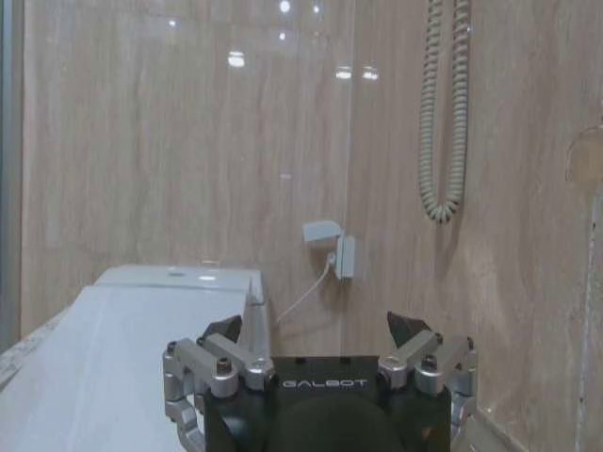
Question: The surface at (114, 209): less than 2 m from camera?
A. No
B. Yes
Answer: B

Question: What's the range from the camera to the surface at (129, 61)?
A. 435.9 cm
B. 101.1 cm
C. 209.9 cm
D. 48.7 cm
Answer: B

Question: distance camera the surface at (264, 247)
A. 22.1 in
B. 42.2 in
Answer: B

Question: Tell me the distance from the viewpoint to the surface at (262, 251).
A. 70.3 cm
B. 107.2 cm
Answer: B

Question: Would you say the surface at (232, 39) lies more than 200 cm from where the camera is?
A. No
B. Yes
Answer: A

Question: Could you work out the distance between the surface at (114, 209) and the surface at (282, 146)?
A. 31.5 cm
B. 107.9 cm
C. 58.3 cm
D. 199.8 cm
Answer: C

